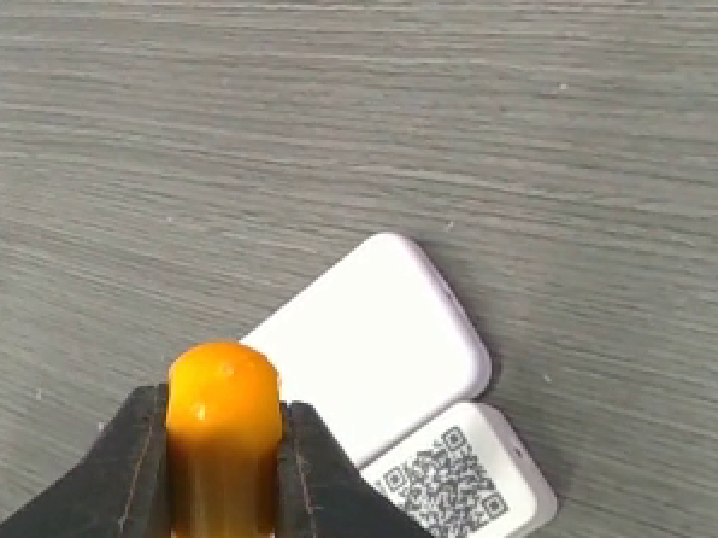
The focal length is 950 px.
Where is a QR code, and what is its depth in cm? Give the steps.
Pixel: (444, 486)
Opposite edges: (416, 454), (471, 533)
Size in the image = √((471 − 416)² + (533 − 454)²) = 96 px
Real size ≈ 2.4 cm
Depth = focal length × real size ÷ size in the image = 950 × 2.4 ÷ 96 = 23.8 cm
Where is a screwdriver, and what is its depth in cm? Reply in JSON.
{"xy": [225, 387], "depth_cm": 11.9}
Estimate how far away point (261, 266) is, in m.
0.311
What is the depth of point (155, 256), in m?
0.337
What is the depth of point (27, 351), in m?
0.366
